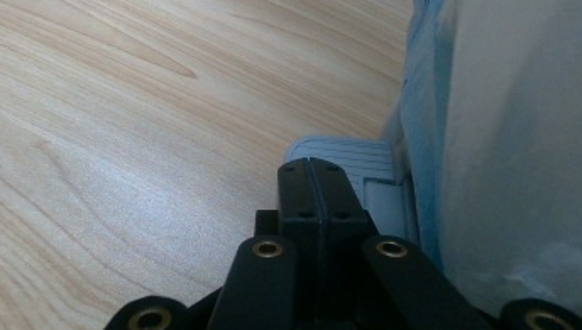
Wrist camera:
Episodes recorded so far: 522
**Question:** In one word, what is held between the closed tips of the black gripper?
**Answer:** Nothing

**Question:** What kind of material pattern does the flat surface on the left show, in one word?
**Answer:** Woodgrain

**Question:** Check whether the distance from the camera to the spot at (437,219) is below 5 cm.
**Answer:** no

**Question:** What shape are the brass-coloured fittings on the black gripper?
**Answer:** Round rings

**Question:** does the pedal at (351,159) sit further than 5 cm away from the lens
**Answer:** yes

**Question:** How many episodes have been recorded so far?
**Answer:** 522 episodes

